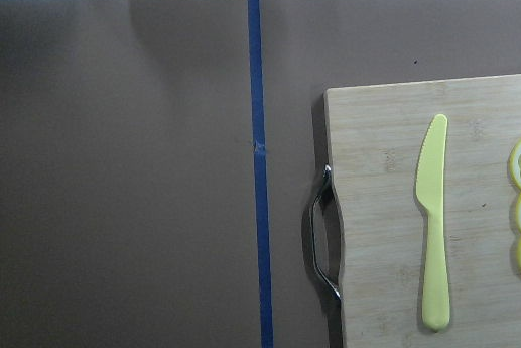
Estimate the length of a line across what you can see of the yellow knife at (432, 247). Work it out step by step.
True size ~ 16.5 cm
Edges: (430, 123), (434, 329)
Size in the image = sqrt((434 - 430)**2 + (329 - 123)**2) = 206 px
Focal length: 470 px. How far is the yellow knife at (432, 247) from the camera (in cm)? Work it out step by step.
Distance from the camera = focal length * true size / size in the image = 470 * 16.5 / 206 = 37.6 cm
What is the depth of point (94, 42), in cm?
37.6
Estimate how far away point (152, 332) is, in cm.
37.1
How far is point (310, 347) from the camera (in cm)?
38.2
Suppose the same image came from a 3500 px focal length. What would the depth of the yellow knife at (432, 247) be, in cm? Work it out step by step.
Distance from the camera = focal length * true size / size in the image = 3500 * 16.5 / 206 = 280.3 cm
